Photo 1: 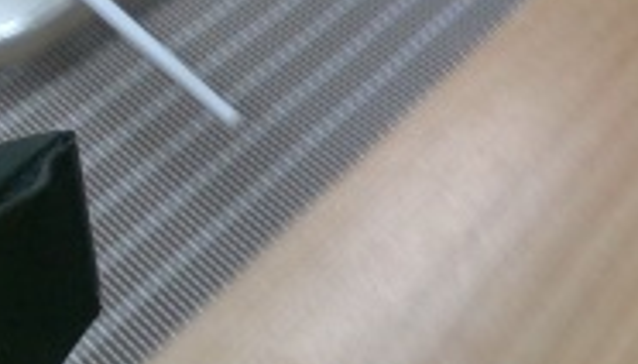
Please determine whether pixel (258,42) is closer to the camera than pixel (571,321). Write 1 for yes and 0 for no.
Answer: 0
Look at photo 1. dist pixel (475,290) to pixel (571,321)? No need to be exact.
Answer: 23 mm
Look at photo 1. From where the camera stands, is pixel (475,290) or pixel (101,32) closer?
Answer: pixel (475,290)
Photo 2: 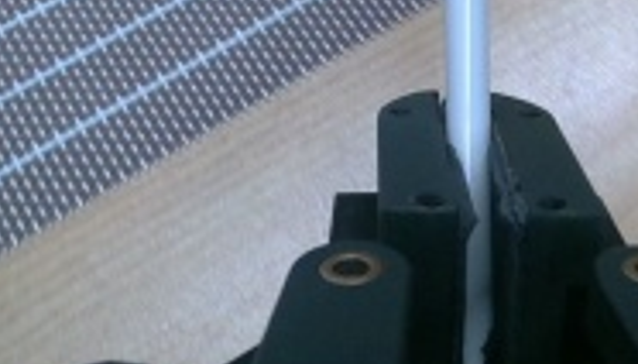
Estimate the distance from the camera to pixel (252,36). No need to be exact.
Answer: 136 mm
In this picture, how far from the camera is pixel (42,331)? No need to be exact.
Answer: 125 mm
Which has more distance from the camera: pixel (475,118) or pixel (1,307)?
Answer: pixel (1,307)
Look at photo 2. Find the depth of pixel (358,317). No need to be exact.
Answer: 68 mm
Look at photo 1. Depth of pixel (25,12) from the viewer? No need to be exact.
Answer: 222 mm
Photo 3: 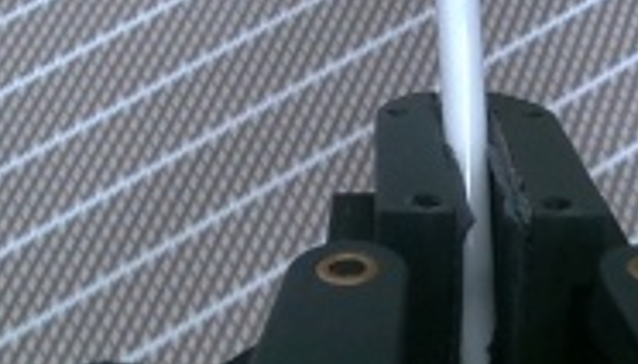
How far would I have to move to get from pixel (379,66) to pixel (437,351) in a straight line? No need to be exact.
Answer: 59 mm
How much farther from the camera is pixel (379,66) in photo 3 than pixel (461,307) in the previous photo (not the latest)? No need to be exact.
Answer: 45 mm
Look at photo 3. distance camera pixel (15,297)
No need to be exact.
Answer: 124 mm
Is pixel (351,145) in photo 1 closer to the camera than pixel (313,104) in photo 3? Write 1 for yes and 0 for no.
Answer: 0
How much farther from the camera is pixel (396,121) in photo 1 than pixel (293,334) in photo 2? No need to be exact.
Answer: 132 mm
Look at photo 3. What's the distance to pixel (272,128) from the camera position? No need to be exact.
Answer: 126 mm
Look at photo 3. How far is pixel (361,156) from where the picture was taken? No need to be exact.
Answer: 123 mm
